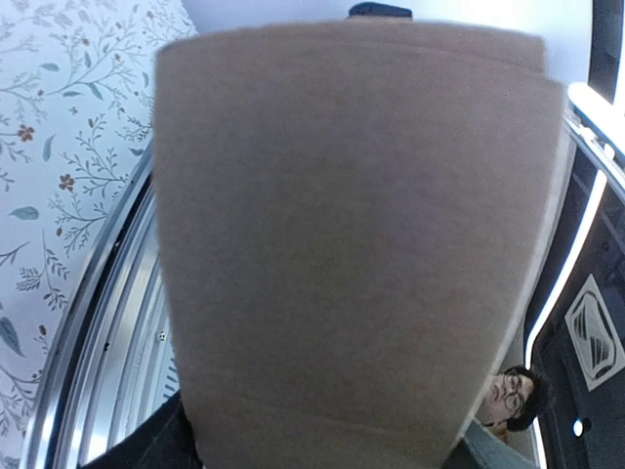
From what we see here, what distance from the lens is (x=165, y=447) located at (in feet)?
0.205

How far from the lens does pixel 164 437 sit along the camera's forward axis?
0.063 metres

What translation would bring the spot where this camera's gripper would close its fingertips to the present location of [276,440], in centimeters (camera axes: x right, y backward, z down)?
(-0.8, 2.8, -0.6)

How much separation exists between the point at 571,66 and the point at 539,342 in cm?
345.5

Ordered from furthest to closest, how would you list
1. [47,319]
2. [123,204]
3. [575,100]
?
[575,100]
[123,204]
[47,319]

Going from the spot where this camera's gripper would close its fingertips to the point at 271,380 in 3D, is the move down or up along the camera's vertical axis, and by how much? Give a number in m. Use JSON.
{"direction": "up", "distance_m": 0.024}

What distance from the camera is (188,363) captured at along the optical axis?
0.062m

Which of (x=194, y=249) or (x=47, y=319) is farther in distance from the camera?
(x=47, y=319)

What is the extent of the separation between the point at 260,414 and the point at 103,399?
0.270 m

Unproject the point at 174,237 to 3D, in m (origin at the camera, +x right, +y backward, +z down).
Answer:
(-0.022, -0.052, 0.001)

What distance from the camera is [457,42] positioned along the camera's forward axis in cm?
3.7

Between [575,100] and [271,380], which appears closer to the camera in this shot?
[271,380]

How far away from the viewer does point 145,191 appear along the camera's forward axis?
370 millimetres

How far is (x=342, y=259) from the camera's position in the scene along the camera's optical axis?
0.048 meters

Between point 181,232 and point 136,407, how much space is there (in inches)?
12.35

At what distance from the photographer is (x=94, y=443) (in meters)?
0.205

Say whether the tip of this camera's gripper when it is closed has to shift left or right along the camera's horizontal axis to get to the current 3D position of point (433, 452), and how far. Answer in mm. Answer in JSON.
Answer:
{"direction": "right", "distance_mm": 27}

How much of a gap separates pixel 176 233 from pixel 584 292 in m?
3.569

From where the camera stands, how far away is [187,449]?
74mm

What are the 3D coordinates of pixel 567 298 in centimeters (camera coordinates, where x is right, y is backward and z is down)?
(256.2, -257.1, 68.4)

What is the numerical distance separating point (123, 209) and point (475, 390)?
1.198 feet

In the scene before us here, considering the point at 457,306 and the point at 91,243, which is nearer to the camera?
the point at 457,306

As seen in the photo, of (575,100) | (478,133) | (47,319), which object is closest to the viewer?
(478,133)

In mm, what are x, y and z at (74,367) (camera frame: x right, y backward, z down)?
(-205, -224, 121)

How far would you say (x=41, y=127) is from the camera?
0.229 m

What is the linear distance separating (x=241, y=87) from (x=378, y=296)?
37 millimetres

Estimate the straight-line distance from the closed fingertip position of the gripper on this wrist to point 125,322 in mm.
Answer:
274
